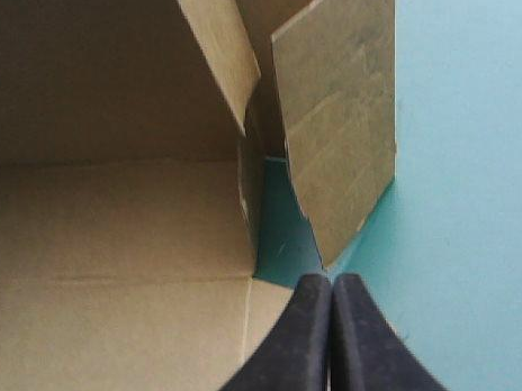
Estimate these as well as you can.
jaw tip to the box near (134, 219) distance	31.8 cm
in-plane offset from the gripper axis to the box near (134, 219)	left: 14.1 cm; down: 10.6 cm
